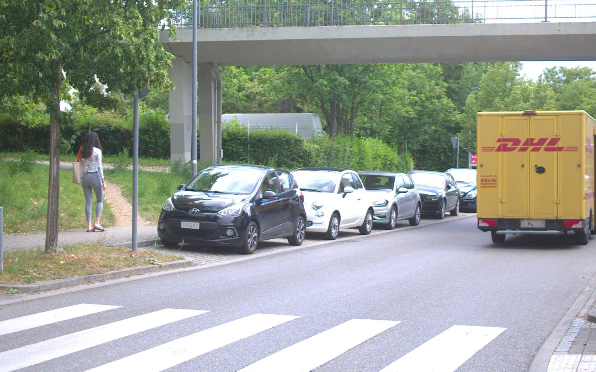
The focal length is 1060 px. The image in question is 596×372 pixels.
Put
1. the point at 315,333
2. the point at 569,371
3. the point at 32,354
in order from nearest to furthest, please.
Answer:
the point at 569,371 < the point at 32,354 < the point at 315,333

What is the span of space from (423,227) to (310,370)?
21.2 metres

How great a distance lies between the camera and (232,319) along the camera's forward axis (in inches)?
403

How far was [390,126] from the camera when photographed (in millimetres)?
56705

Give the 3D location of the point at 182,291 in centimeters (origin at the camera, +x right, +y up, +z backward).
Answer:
(-135, -129, -1267)

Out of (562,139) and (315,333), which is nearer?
(315,333)

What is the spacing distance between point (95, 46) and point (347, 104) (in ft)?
101

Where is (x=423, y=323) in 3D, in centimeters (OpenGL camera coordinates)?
(122, -134, -1014)

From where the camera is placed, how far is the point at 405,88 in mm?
49597

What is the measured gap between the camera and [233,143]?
35.4 meters

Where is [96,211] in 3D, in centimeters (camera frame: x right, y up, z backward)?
(-366, -54, -1949)

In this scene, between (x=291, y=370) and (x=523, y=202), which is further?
(x=523, y=202)

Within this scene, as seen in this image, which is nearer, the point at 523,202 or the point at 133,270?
the point at 133,270

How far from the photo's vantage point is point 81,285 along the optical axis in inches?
500

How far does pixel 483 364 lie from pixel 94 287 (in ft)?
19.5

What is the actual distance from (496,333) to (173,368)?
320 cm

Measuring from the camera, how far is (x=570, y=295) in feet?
41.6

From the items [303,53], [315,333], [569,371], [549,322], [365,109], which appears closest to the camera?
[569,371]

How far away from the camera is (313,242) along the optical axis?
20.8m

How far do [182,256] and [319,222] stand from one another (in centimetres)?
613

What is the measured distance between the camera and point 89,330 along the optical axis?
949 cm

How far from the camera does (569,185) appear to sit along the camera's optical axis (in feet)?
66.2

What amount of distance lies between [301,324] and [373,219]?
14.3 meters
